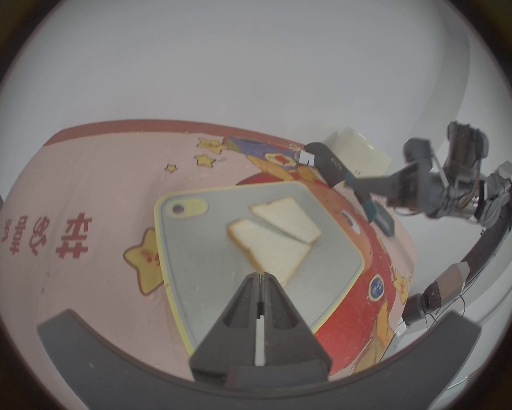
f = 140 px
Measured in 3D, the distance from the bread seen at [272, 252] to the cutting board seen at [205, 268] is 6.8 centimeters.
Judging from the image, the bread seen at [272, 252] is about 8.5 centimeters long.
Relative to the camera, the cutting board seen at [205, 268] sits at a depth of 11.2 centimeters.
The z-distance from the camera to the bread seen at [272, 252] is 13.9 centimeters.
